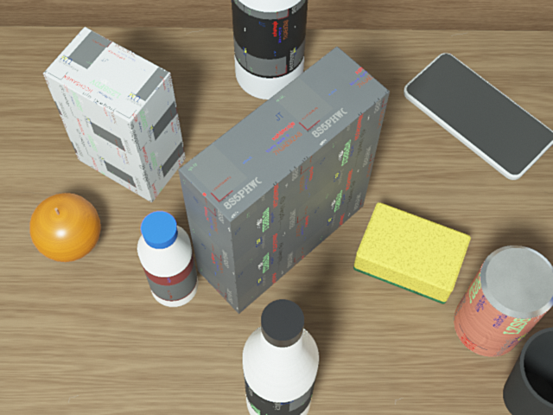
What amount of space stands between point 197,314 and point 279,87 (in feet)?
0.86

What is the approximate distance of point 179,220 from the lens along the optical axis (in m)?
0.88

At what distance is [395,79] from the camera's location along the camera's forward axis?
953 millimetres

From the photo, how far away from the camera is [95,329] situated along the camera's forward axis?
32.42 inches

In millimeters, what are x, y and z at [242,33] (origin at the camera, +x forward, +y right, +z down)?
(852, -34, -174)

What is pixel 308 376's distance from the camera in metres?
0.66

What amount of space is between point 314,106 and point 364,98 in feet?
0.14

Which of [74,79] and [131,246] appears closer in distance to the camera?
[74,79]

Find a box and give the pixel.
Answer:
[283,177]

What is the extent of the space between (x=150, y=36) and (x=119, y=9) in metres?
1.04

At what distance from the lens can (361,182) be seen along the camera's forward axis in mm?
818

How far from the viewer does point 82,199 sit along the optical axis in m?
0.83

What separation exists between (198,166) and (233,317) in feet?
0.73

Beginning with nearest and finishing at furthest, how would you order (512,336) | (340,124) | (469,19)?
(340,124)
(512,336)
(469,19)

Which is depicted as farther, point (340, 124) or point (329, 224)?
point (329, 224)

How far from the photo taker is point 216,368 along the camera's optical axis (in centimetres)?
80.8

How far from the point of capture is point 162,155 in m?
0.84

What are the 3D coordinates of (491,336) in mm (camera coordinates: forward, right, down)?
(763, 192, 115)
